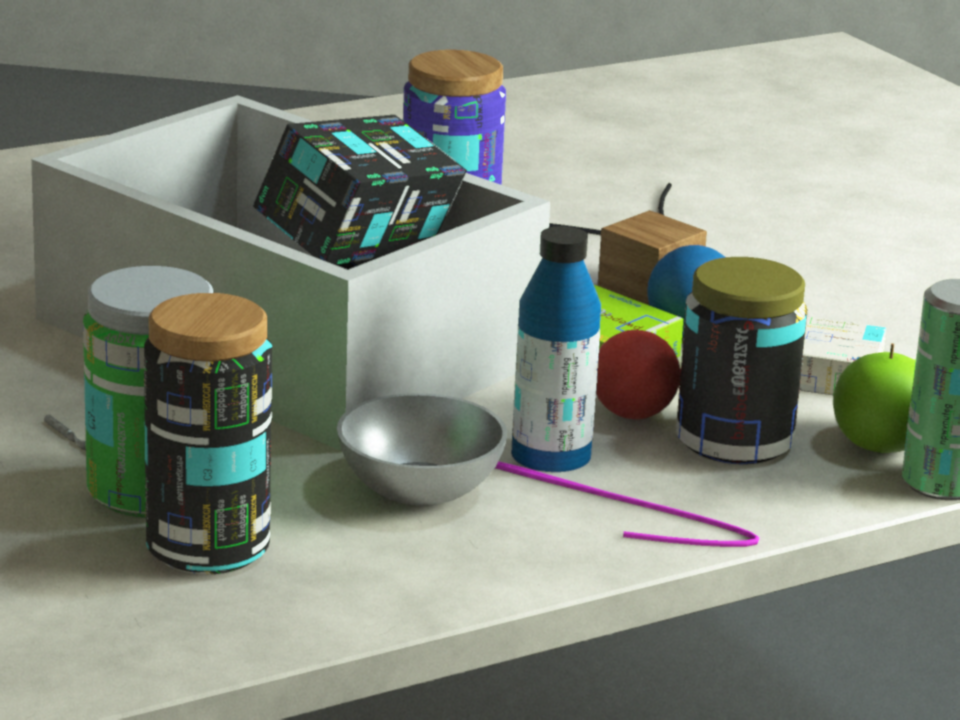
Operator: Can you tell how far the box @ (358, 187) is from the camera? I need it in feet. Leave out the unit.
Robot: 5.6
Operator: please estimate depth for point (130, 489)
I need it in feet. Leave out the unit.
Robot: 5.2
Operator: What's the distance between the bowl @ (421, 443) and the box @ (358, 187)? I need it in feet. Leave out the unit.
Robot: 0.6
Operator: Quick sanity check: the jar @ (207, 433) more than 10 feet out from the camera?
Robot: No.
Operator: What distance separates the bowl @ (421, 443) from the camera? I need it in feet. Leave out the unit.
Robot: 5.5
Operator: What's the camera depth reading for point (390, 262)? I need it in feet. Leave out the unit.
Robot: 5.5
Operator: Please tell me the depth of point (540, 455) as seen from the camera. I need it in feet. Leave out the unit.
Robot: 5.5
